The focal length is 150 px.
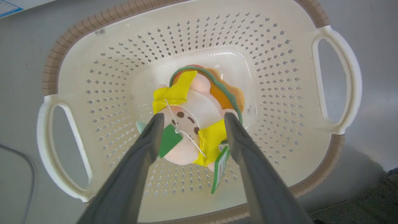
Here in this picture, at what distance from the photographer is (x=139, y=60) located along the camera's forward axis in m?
0.267

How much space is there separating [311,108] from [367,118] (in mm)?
273

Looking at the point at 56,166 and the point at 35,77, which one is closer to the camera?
the point at 56,166

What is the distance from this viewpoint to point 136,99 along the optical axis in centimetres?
29.3

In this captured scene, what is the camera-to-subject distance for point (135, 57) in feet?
0.823

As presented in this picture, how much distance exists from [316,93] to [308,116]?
35 millimetres

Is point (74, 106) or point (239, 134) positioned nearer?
point (239, 134)

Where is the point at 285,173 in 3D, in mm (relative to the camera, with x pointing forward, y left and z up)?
(194, -114, -84)

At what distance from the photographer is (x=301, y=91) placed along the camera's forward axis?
21.4 cm

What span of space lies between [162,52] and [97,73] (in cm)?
11.1

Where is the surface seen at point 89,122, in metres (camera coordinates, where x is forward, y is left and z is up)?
(0.187, 0.133, -0.018)

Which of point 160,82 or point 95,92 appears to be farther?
point 160,82

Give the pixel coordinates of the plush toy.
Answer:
[199,105]

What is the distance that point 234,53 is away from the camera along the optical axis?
30.2cm

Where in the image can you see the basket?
(78, 33)

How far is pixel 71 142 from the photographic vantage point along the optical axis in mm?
325

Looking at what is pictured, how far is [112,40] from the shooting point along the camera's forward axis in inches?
7.27

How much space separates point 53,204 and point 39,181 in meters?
0.062

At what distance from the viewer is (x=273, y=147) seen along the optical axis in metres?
0.248
